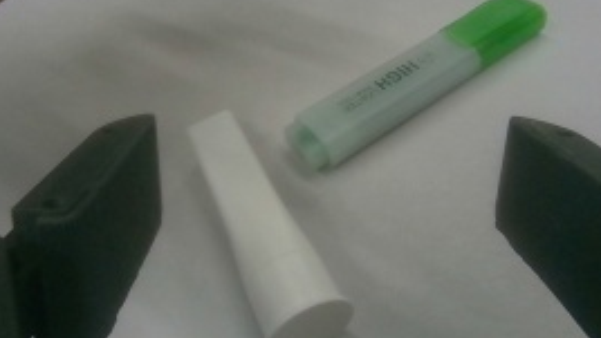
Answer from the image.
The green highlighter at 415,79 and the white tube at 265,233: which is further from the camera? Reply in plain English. In terms of distance to the camera, between the green highlighter at 415,79 and the white tube at 265,233 the larger belongs to the green highlighter.
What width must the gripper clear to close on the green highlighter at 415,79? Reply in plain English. The green highlighter at 415,79 is approximately 2.2 cm in width.
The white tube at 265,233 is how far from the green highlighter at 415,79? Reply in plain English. The green highlighter at 415,79 and the white tube at 265,233 sit about 8.6 cm from each other.
